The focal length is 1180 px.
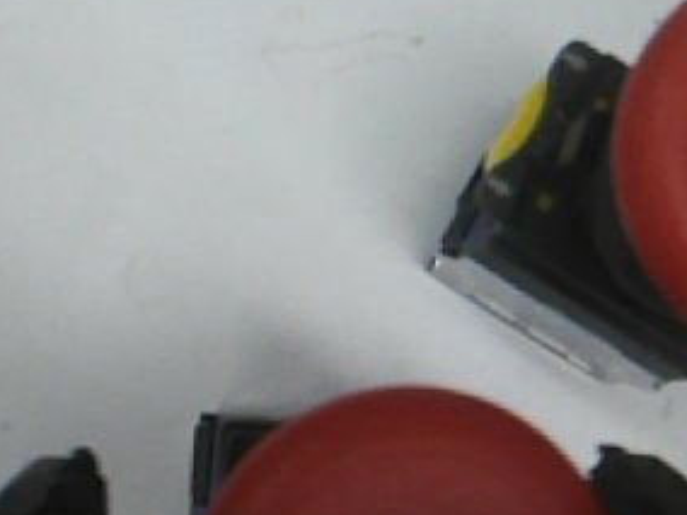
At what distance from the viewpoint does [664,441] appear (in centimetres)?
18.3

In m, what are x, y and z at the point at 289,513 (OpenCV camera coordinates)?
(-0.005, 0.021, 0.098)

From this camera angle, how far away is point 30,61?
17.4cm

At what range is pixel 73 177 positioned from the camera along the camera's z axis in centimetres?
17.3

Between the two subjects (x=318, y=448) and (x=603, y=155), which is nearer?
(x=318, y=448)

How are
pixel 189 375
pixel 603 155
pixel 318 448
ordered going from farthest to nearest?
pixel 189 375
pixel 603 155
pixel 318 448

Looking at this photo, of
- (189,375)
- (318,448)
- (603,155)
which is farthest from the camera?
(189,375)

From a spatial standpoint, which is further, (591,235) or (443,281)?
(443,281)

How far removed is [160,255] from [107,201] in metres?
0.01

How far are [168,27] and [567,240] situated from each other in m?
0.07

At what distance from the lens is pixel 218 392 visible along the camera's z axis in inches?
6.80

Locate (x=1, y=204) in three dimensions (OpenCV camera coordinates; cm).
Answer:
(-4.9, -0.8, 17.1)

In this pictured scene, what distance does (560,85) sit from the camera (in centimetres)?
14.4

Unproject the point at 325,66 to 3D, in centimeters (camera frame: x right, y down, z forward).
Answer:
(-0.3, -2.9, 18.0)

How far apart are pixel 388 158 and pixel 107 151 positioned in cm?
4.2

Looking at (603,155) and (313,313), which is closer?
(603,155)

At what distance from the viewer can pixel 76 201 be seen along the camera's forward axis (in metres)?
0.17

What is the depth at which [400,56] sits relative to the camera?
7.19 inches

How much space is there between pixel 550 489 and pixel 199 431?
67 mm

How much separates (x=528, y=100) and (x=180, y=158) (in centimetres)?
5.5

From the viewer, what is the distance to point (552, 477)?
0.10 metres

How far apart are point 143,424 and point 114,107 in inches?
1.83

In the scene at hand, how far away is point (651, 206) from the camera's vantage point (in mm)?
107
